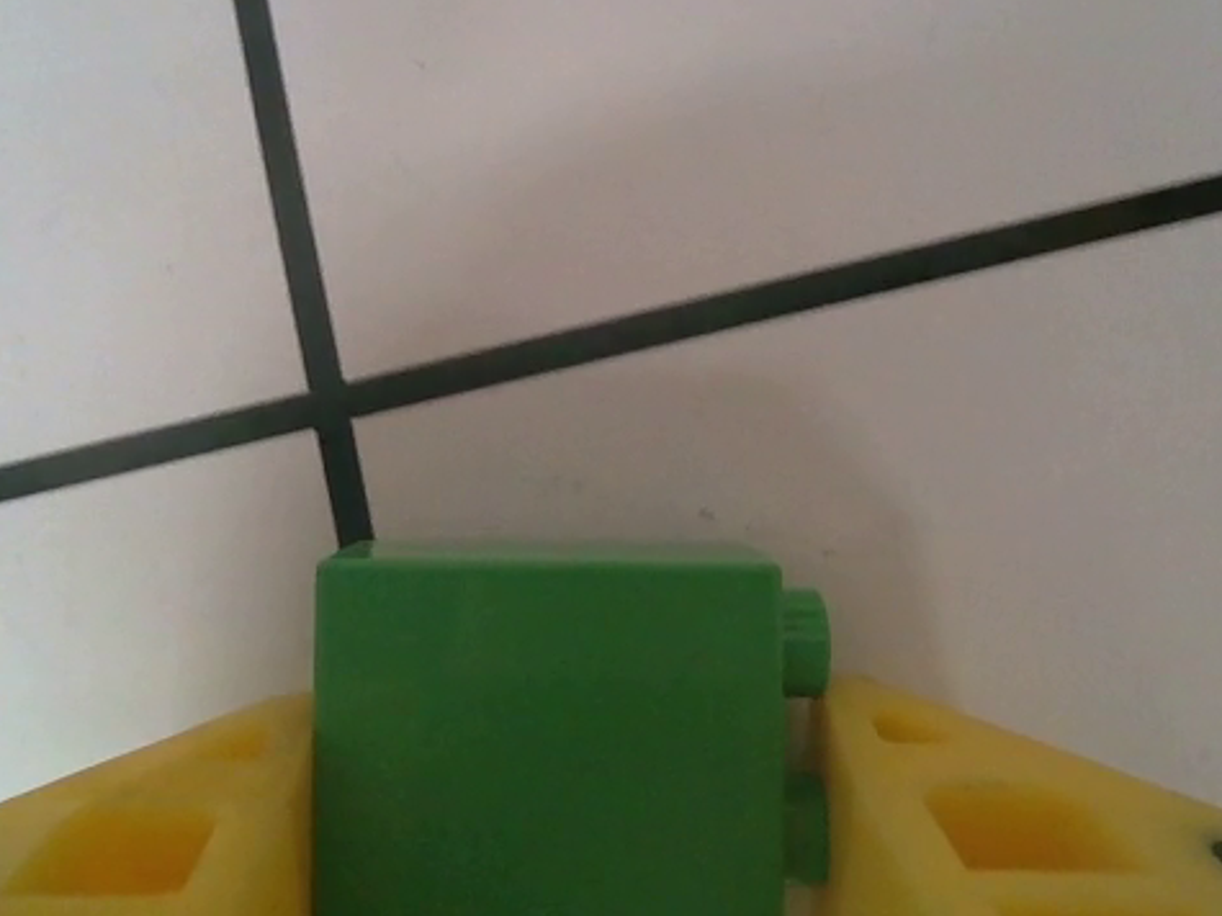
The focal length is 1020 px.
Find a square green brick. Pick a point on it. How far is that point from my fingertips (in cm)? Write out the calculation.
Where the fingertips would meet: at (564, 751), depth ~ 9.3 cm
Square green brick: at (551, 726), depth ~ 7.9 cm
Ahead = object depth - fingertip depth = 7.9 - 9.3 = -1.4 cm
Right of the fingertips ~ -0.1 cm
Down from the fingertips ~ -0.7 cm
Total distance = sqrt(ahead**2 + right**2 + down**2) = sqrt((-1.4)**2 + (-0.1)**2 + (-0.7)**2) = 1.6 cm
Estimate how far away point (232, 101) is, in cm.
10.9
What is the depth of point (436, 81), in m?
0.107
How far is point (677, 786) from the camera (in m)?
0.078
